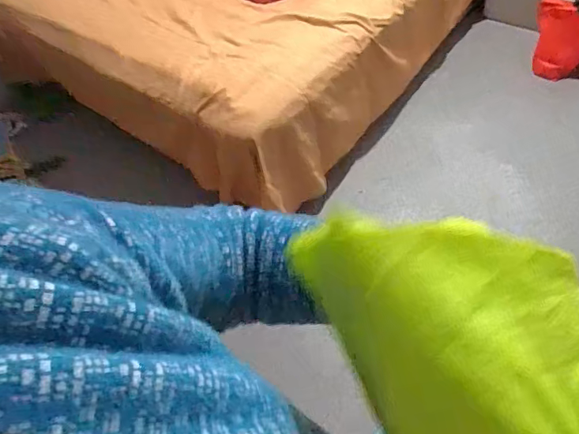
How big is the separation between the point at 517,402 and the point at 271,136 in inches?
45.35

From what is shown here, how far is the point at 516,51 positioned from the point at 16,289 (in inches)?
80.38

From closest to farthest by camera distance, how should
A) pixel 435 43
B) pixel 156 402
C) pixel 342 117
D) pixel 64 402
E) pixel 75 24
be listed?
pixel 64 402, pixel 156 402, pixel 342 117, pixel 75 24, pixel 435 43

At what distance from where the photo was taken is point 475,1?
186.2 cm

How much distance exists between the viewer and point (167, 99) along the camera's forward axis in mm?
1475

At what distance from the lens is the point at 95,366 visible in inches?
8.69

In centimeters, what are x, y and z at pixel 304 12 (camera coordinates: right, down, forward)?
(5.5, -69.9, 157.1)

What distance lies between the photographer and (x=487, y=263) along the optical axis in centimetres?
26.1

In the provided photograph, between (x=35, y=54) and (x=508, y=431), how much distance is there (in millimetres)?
2026

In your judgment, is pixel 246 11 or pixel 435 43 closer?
pixel 246 11

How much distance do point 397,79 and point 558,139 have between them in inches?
25.37

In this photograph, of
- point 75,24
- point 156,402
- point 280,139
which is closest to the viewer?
point 156,402

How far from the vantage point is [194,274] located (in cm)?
36.8

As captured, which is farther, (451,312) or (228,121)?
(228,121)

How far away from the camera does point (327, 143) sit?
5.035 ft

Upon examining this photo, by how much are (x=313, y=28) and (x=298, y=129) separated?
380mm

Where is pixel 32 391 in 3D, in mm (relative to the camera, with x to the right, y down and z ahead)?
(-97, 66, 204)

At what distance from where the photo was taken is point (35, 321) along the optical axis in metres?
0.225

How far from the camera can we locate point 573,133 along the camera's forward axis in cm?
164.5

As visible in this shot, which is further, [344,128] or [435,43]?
[435,43]

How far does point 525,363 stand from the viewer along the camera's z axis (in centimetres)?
23.2

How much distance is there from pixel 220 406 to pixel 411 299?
11.3 cm

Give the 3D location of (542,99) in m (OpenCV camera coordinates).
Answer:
(0.986, -0.458, 1.696)
